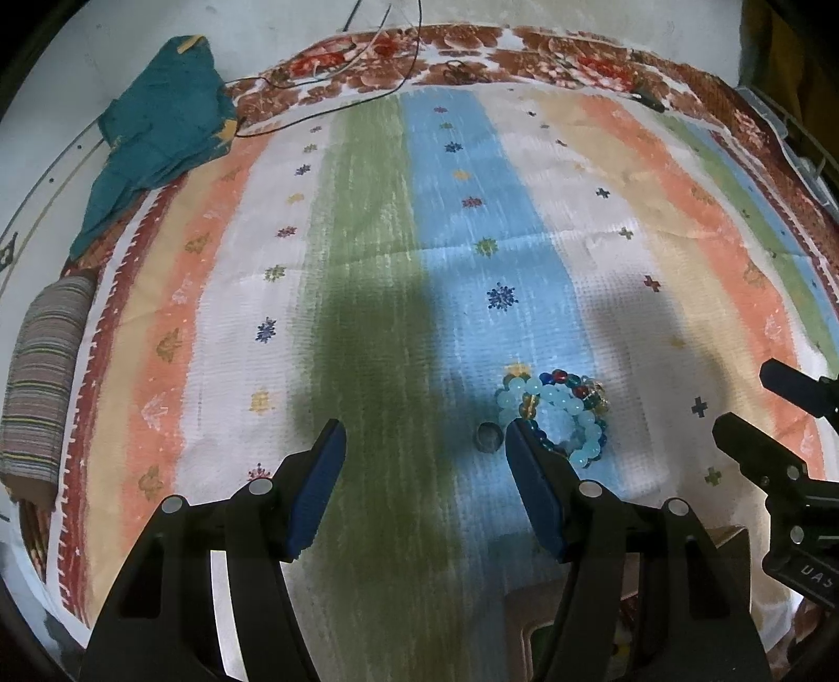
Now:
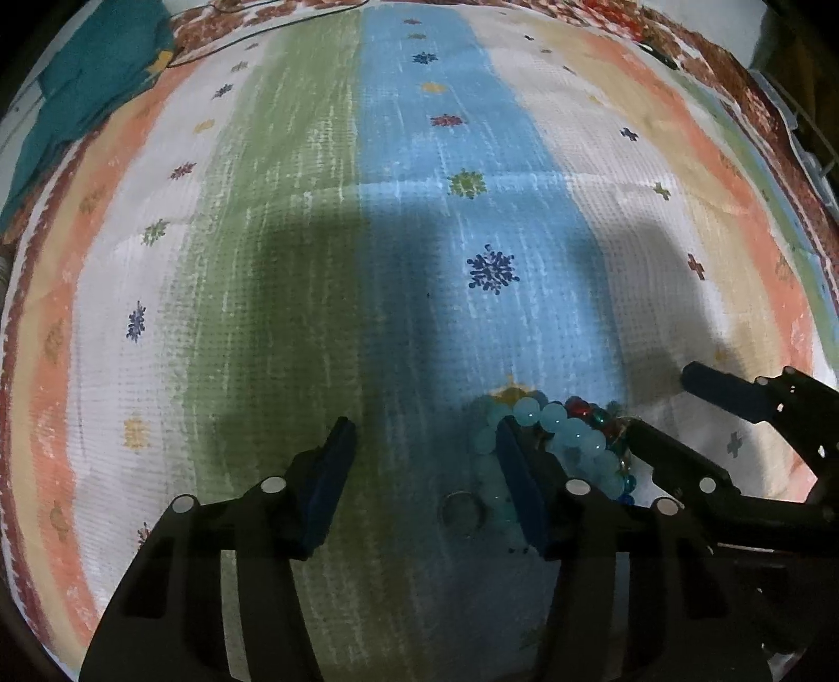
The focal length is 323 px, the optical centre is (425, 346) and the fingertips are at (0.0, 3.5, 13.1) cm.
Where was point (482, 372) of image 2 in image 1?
[498, 357]
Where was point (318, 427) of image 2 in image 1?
[401, 388]
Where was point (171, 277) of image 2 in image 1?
[294, 303]
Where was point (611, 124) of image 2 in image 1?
[589, 188]
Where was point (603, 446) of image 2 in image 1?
[582, 407]
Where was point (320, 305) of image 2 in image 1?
[401, 321]
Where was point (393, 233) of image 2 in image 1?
[443, 279]
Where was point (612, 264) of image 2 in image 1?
[579, 289]
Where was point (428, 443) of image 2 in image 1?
[467, 397]
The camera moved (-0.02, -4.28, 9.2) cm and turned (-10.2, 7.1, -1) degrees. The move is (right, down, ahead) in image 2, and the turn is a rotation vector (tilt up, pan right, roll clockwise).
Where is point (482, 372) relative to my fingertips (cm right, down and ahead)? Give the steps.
Match in image 1: (498, 357)
Lens distortion: small
Corrected for the turn = (498, 357) rotated by (10.2, -7.1, 1) degrees = (458, 300)
Disparity in y = 300 - 372 = -72 px
Pixels from centre = 300 - 346 = -46 px
Depth = (focal length × move down - pixels from centre × move ahead) / disparity = (323 × (-4.28) - (-46) × 9.2) / (-72) = (-1382.44 - (-423.2)) / (-72) = -959.24 / (-72) = 13.3 cm
Right of the camera = (x - centre x) × depth / focal length = (482 - 425) × 13.3 / 323 = 2.3 cm
Down from the camera = (y - centre y) × depth / focal length = (372 - 346) × 13.3 / 323 = 1.1 cm
From the fingertips = (right, down, depth) - fingertips = (2.3, 1.1, 13.3) - (0.0, 3.5, 13.1) = (2.3, -2.4, 0.2) cm
Between the fingers? no
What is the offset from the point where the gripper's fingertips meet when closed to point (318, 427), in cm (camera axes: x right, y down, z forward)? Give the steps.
Match in image 1: (401, 388)
Lens distortion: small
Corrected for the turn = (401, 388) rotated by (10.2, -7.1, 1) degrees = (360, 330)
Disparity in y = 330 - 427 = -97 px
Pixels from centre = 330 - 346 = -16 px
Depth = (focal length × move down - pixels from centre × move ahead) / disparity = (323 × (-4.28) - (-16) × 9.2) / (-97) = (-1382.44 - (-147.2)) / (-97) = -1235.24 / (-97) = 12.7 cm
Right of the camera ≈ -4.5 cm
Down from the camera ≈ 3.4 cm
From the fingertips = (right, down, depth) - fingertips = (-4.5, 3.4, 12.7) - (0.0, 3.5, 13.1) = (-4.5, -0.1, -0.4) cm
Between the fingers? maybe
